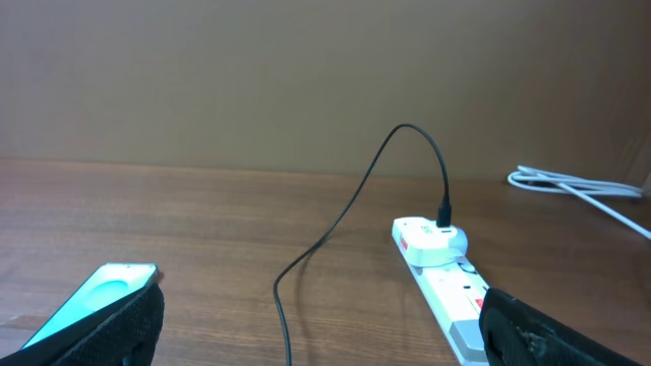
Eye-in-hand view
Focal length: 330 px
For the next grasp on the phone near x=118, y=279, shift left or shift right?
Easy: left.
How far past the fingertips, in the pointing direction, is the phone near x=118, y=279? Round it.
0.21 meters or so.
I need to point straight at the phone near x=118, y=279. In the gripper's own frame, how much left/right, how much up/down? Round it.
Go 0.22 meters to the left and 0.17 meters down.
